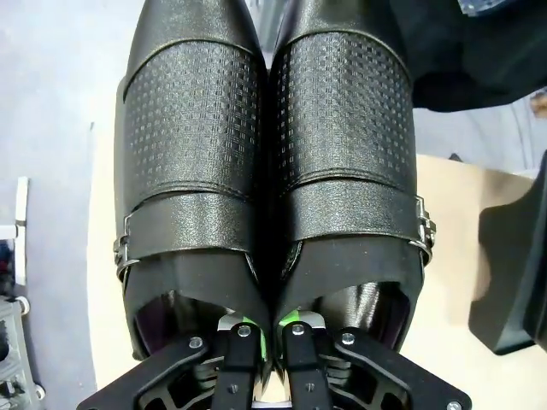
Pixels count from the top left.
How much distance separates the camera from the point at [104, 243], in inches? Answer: 11.7 in
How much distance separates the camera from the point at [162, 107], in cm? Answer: 12.1 cm
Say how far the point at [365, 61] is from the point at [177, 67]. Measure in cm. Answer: 8.5 cm
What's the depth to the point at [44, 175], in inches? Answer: 42.6 in
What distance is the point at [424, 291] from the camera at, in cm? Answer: 33.5 cm
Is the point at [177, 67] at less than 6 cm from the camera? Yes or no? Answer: no
